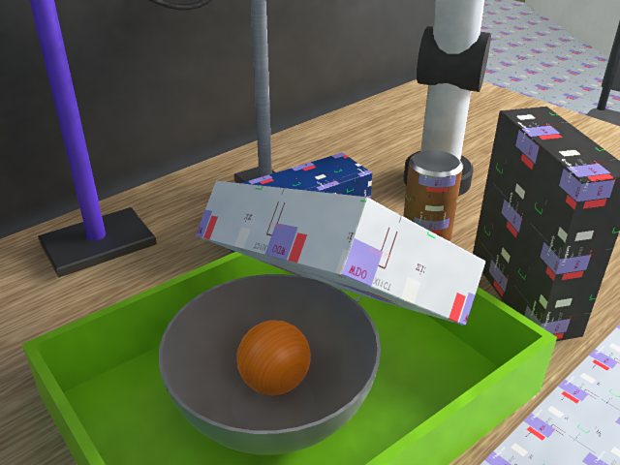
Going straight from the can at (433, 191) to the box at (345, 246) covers 35.2cm.
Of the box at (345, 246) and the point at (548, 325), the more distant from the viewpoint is the point at (548, 325).
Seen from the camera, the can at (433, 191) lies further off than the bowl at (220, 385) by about 14.3cm.
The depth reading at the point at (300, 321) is 65.8cm.
